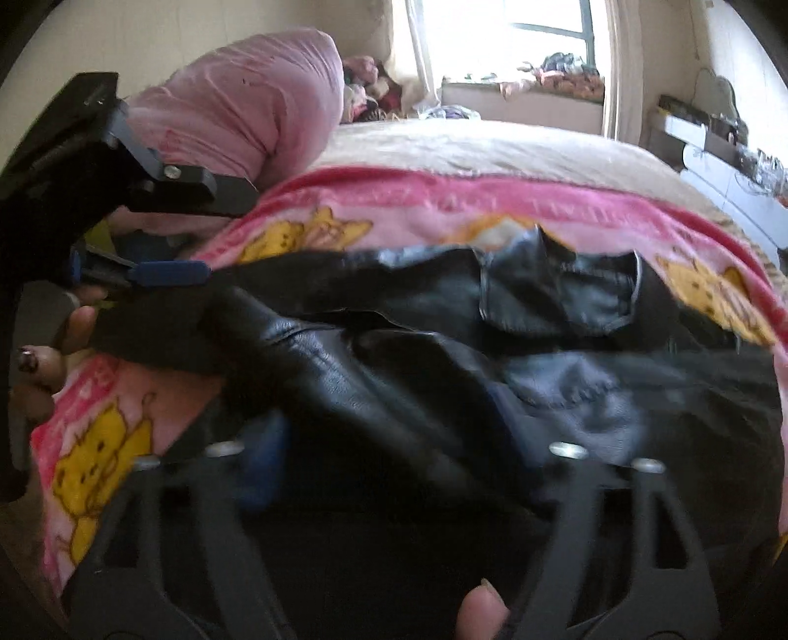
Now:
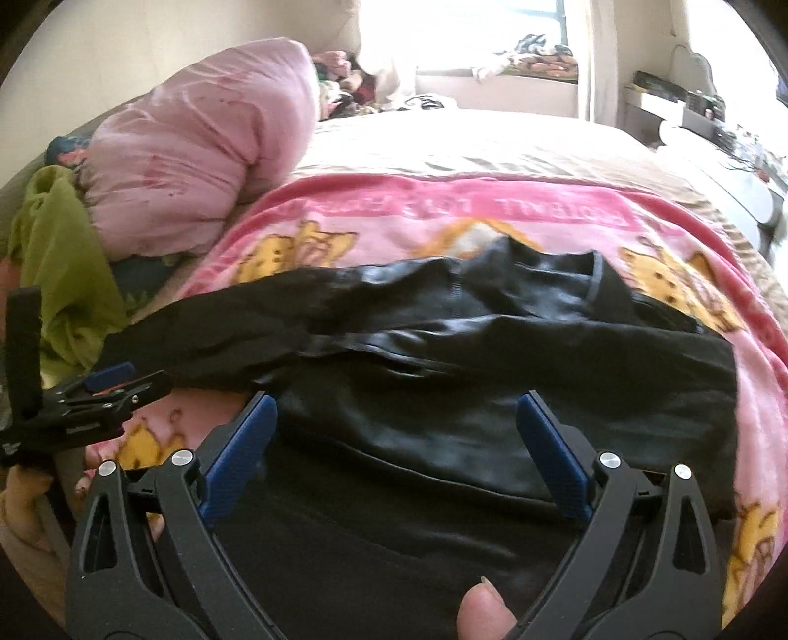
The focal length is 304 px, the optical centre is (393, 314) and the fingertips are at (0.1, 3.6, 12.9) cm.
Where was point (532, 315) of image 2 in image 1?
[568, 313]
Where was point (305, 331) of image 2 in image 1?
[304, 311]
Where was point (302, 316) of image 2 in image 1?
[305, 298]
